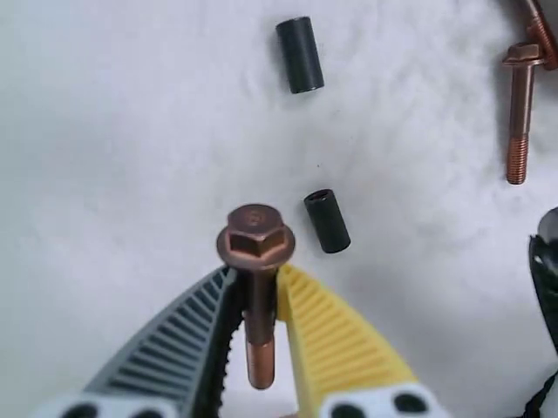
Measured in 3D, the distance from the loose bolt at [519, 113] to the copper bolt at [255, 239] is 18.6 cm.
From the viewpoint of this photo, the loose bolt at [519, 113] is 21.3 cm away.
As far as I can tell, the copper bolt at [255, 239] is 9.8 cm from the camera.
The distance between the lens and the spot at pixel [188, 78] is 22.6 cm.
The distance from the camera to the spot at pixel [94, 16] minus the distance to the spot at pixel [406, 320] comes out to -3.6 cm.
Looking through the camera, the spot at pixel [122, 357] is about 8.8 cm away.
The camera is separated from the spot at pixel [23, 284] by 26.5 cm.
